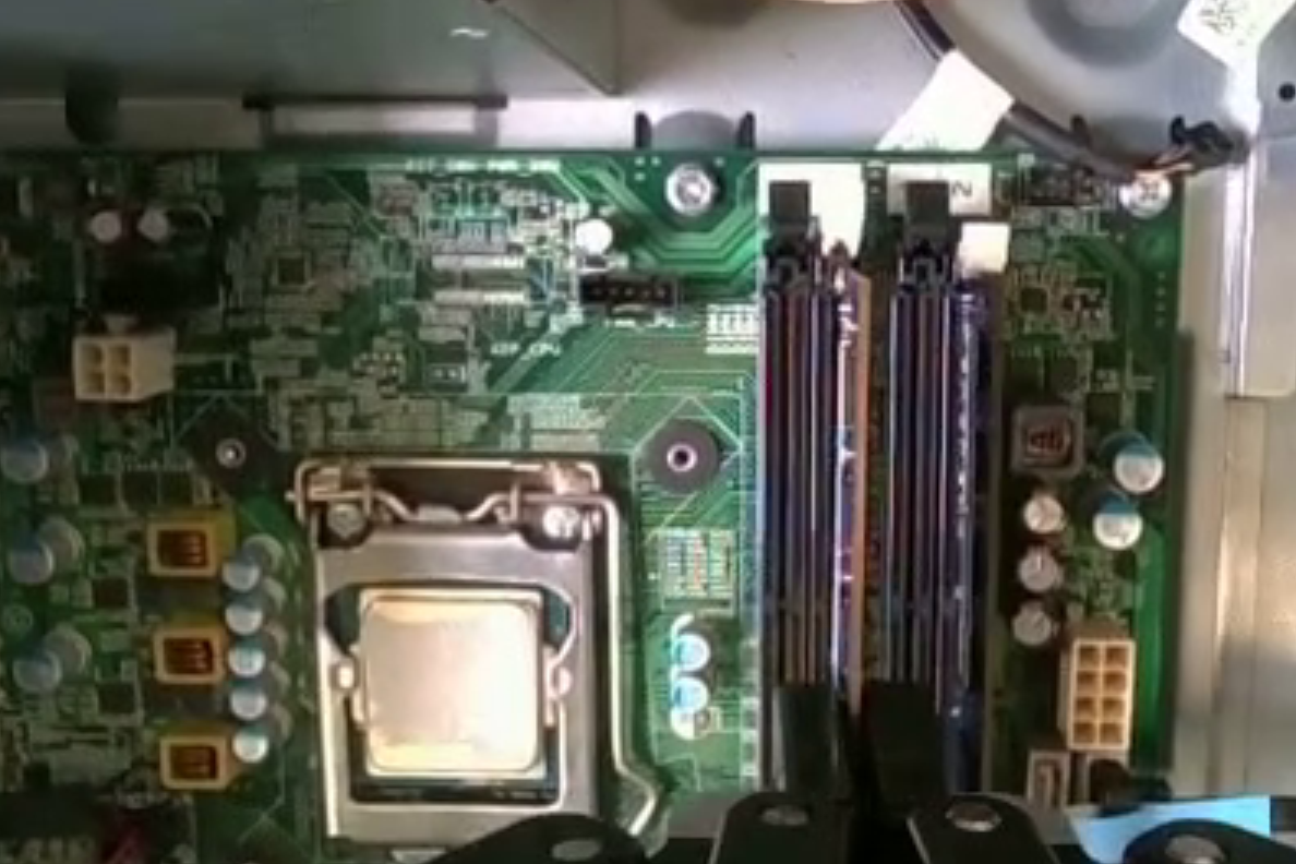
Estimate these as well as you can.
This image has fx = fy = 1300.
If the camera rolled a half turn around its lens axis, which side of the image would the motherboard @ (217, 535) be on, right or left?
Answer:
Right
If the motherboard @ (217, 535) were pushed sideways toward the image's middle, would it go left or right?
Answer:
Right
